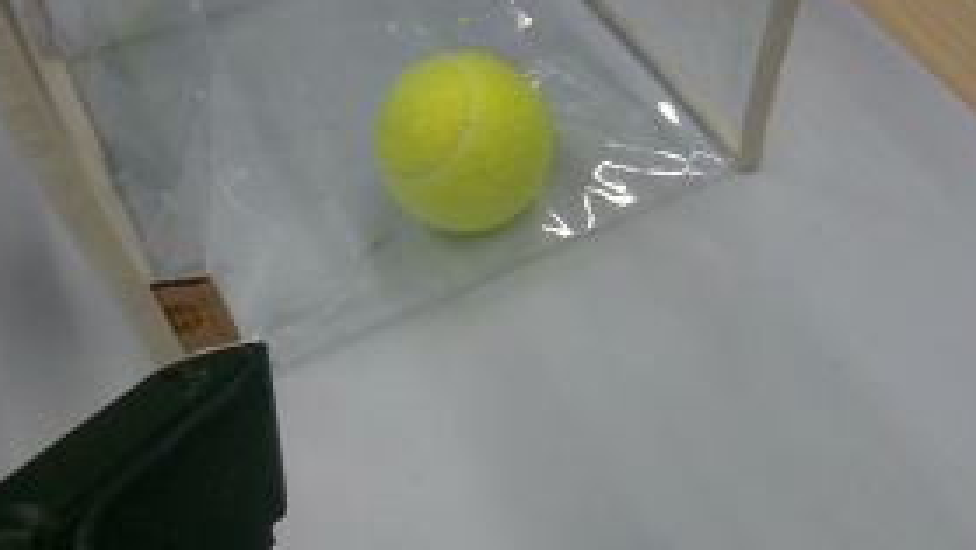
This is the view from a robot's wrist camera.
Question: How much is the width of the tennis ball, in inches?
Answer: Around 2.5 in, I'd say.

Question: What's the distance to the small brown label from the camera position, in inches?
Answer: Looks like 9.2 in.

